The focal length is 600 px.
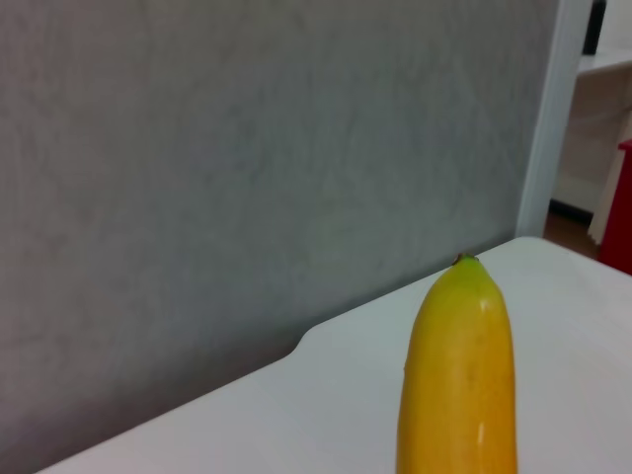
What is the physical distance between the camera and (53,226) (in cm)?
42.3

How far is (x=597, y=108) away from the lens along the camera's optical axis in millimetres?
1781

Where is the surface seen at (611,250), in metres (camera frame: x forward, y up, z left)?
(1.542, -0.028, -0.767)

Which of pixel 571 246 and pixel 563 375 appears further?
pixel 571 246

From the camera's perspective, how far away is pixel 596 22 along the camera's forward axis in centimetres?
175.4

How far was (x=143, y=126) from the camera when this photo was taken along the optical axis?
0.435m

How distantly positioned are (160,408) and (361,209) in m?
0.268

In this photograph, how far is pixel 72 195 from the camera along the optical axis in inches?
16.63

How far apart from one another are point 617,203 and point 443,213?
100.8 centimetres

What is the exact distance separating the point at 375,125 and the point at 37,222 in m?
0.310

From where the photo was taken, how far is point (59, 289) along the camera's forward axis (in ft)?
1.453

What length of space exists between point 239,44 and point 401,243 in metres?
0.301

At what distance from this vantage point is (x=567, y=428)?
49.6 centimetres

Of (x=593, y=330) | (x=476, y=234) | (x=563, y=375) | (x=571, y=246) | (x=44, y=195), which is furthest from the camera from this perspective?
(x=571, y=246)

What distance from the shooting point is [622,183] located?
4.819 feet

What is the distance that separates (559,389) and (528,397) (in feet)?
0.105

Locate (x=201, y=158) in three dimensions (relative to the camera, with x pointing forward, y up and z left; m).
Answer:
(0.473, 0.064, 0.084)

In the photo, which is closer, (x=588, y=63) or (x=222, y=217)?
(x=222, y=217)

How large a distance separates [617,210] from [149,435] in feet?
4.491

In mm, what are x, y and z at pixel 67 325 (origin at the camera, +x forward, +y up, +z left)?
(457, -65, 182)

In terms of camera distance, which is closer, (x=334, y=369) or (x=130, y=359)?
(x=130, y=359)

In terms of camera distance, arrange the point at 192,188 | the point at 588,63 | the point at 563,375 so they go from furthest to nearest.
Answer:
the point at 588,63 → the point at 563,375 → the point at 192,188

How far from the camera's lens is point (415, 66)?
573mm
